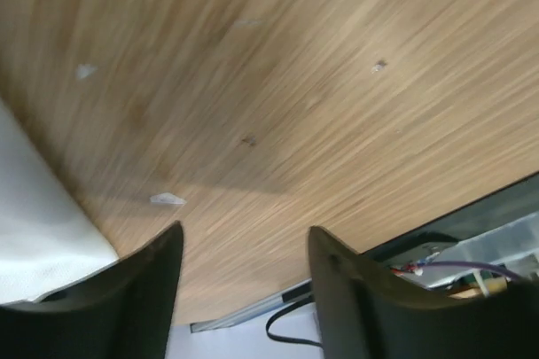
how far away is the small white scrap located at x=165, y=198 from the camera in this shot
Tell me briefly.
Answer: Close to 140 millimeters.
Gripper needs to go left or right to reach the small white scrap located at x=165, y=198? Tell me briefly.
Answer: left
